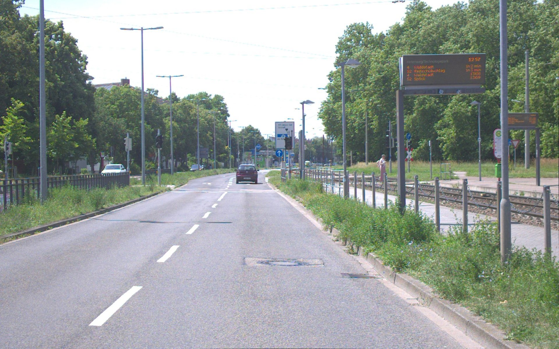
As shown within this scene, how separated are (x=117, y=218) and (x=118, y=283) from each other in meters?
15.0

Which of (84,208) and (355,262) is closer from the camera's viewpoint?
(355,262)

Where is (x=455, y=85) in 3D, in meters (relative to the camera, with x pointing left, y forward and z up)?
(-3.51, 19.65, 1.66)

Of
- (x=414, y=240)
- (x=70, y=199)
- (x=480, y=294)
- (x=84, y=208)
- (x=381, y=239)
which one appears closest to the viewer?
(x=480, y=294)

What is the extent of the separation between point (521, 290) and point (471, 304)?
0.62 metres

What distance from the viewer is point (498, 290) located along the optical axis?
10.3m

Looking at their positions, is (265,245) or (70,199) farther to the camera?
(70,199)

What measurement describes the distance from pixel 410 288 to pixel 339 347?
12.5ft

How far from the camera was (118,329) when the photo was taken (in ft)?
30.1

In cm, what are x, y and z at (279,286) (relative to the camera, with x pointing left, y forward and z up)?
(-3, 1289, -148)

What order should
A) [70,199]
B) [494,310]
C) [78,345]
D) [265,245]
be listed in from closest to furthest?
[78,345], [494,310], [265,245], [70,199]

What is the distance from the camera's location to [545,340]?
7.61 m

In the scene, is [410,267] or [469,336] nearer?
[469,336]

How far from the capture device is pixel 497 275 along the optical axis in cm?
1044

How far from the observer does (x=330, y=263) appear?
15.9 meters

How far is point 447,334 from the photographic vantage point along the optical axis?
8.99 metres

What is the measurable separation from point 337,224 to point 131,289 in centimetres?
1096

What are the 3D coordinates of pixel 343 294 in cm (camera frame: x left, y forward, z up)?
(-79, 1199, -148)

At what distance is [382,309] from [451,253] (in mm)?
3142

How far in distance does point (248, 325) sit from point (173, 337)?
89cm

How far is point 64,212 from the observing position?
2457 centimetres

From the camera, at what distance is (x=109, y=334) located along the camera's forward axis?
893 centimetres

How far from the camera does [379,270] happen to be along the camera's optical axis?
14.9 metres
